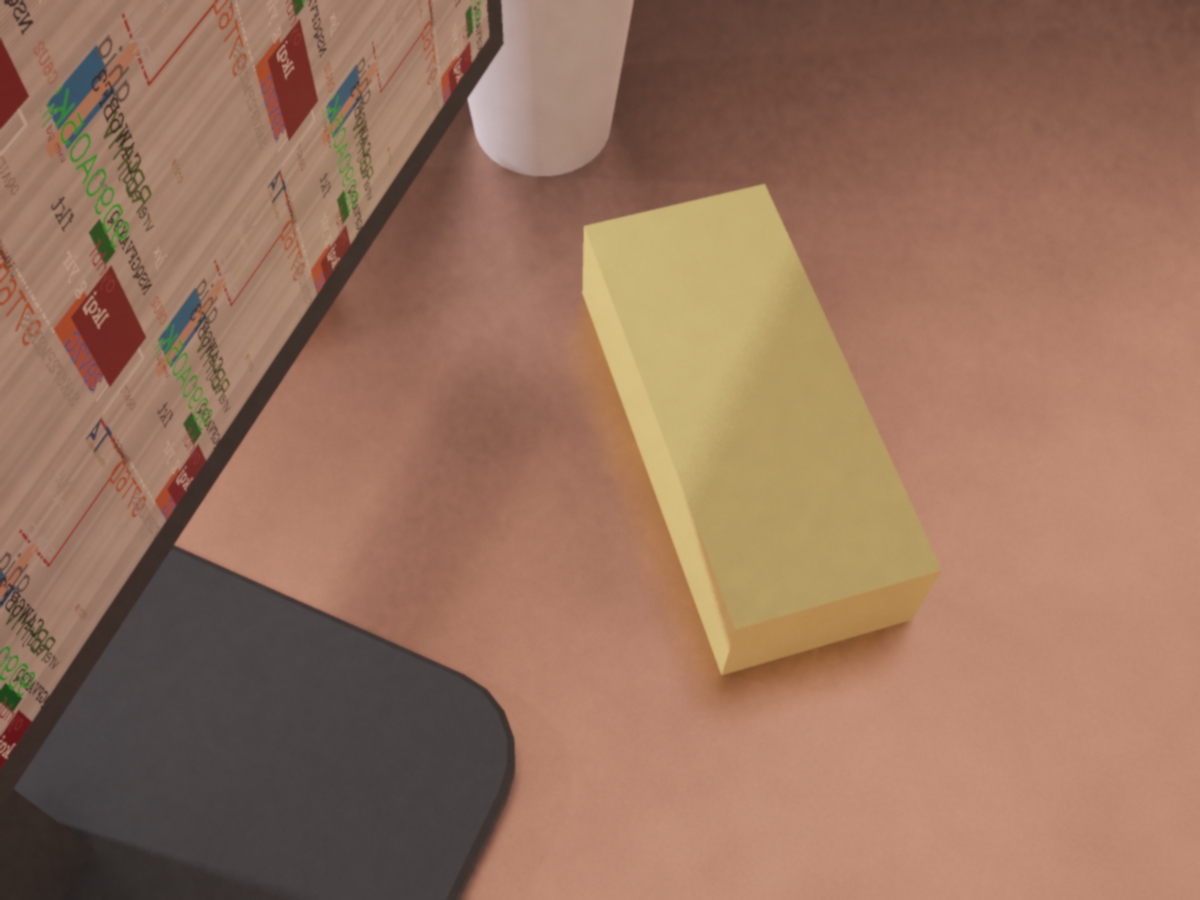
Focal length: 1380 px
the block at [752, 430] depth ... 0.39 meters
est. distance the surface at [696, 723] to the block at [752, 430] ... 0.08 meters
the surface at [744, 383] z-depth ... 0.40 meters
